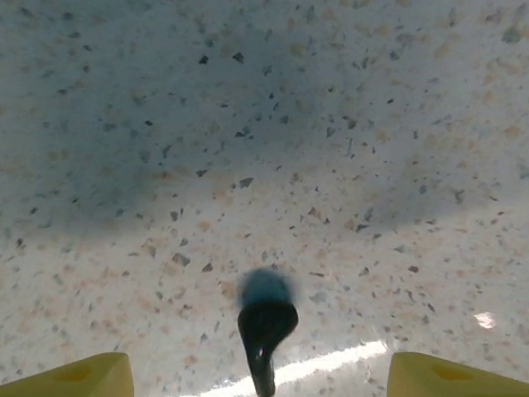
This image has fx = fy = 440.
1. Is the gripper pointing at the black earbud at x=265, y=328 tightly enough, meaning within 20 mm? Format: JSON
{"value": true}
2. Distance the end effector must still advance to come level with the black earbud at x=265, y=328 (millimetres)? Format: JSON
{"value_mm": 23}
